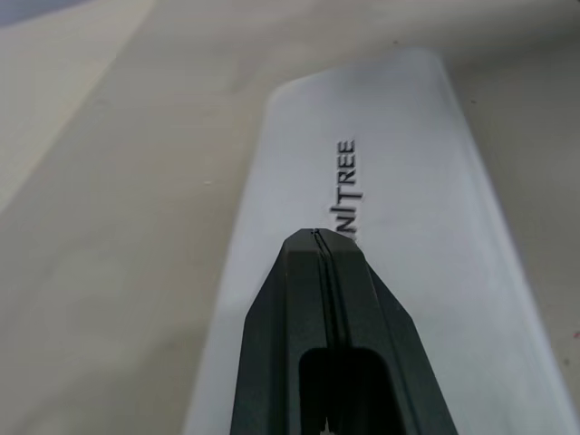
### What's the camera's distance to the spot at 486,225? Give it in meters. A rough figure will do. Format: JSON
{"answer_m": 0.10}

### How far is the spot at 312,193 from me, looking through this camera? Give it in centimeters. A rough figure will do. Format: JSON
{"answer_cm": 12}

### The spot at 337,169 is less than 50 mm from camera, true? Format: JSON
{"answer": false}

